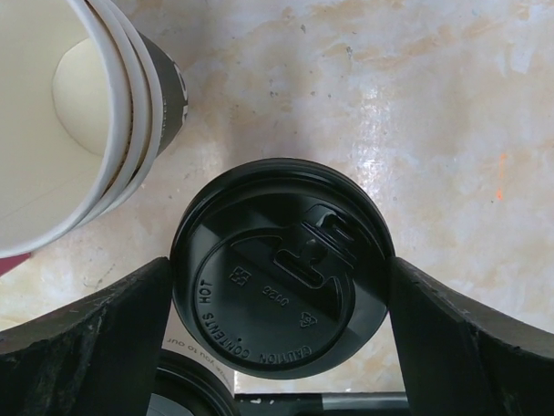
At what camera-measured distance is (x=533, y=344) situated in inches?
2.75

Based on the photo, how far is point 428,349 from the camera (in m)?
0.102

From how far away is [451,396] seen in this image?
0.088 m

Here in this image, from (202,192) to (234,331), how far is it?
0.052 metres

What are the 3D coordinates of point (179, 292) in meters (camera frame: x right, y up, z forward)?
(-0.035, -0.030, 0.142)

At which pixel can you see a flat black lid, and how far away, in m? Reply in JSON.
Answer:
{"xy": [282, 265], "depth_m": 0.137}

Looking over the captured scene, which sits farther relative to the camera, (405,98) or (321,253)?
(405,98)

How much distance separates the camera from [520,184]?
25.6 centimetres

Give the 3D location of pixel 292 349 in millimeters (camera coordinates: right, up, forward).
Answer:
(6, -52, 145)

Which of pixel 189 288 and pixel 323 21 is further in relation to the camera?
pixel 323 21

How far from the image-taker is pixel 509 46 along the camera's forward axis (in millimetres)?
232

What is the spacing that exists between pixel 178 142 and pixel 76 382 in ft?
0.620

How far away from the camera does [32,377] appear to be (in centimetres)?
6.6

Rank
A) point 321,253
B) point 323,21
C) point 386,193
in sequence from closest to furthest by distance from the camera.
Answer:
point 321,253
point 323,21
point 386,193

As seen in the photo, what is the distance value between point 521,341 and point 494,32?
0.222m

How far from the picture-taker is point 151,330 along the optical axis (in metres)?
0.122

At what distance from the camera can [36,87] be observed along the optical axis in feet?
0.635

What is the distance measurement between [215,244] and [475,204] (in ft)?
0.652
